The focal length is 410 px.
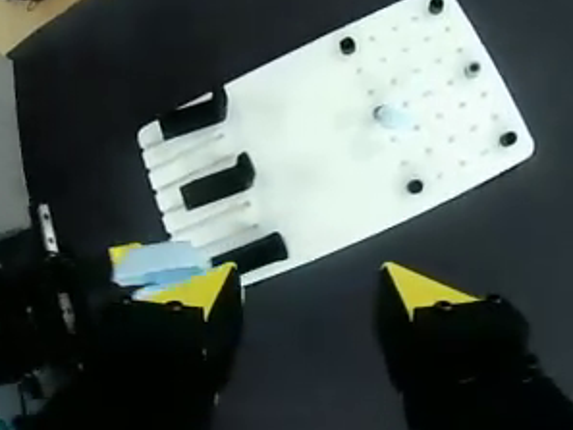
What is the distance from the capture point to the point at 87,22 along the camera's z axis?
1.216ft

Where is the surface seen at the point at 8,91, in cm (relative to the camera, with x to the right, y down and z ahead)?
(-33.7, -12.4, 39.1)

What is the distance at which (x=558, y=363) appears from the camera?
271 millimetres

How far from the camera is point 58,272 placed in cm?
21.9

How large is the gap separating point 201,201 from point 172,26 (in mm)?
172

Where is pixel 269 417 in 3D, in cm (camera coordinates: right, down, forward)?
(-1.8, 18.1, 32.9)

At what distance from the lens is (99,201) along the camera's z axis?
0.364 m

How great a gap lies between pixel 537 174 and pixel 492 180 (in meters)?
0.038

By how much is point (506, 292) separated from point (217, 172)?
0.242 metres

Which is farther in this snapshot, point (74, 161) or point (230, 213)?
point (74, 161)

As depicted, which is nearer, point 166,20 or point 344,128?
point 344,128

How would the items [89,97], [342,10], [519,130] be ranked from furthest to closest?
[89,97] > [342,10] > [519,130]

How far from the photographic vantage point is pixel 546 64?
0.263 meters

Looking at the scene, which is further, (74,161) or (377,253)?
(74,161)

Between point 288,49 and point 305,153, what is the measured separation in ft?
0.293

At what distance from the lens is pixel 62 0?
1.280 m

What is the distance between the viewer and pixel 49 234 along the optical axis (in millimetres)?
226

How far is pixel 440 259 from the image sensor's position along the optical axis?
0.292m

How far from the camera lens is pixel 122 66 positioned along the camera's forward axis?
357 mm

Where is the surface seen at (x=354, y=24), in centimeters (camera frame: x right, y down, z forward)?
(5.3, -15.1, 29.7)

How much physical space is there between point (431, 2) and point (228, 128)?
192 millimetres

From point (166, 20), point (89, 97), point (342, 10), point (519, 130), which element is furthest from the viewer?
point (89, 97)

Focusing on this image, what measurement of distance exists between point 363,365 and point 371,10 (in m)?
0.289
